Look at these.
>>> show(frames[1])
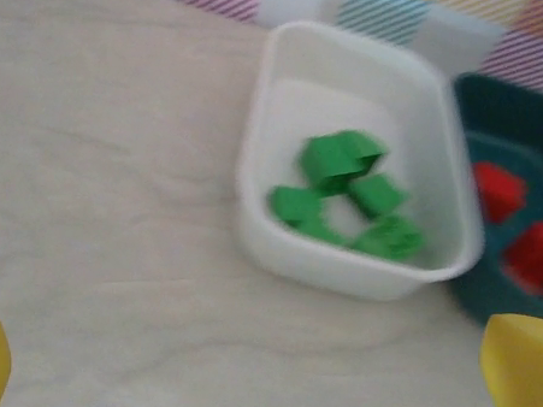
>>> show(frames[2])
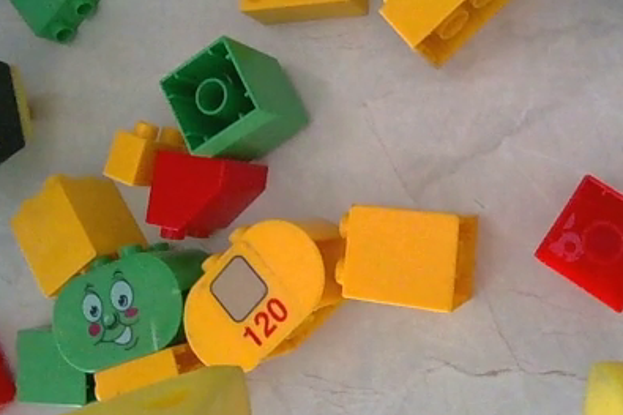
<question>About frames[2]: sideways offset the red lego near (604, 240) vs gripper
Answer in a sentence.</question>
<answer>The side-to-side move that centers the gripper on the red lego near (604, 240) is 61 mm to the right.</answer>
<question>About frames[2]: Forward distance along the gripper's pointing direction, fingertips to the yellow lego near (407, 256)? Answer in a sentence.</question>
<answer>The forward distance from the fingertips along the approach axis to the yellow lego near (407, 256) is 101 mm.</answer>
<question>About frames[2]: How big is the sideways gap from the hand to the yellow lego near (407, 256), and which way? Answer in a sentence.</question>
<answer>To be in line with the yellow lego near (407, 256), the fingertips should slide 1 mm to the left.</answer>
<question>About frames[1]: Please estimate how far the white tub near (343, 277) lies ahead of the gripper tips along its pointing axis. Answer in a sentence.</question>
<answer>Measured along the approach axis, the fingertips are short of the white tub near (343, 277) by 172 mm.</answer>
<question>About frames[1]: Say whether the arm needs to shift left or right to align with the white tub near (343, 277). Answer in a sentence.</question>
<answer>Relative to my fingers, the white tub near (343, 277) is on my right.</answer>
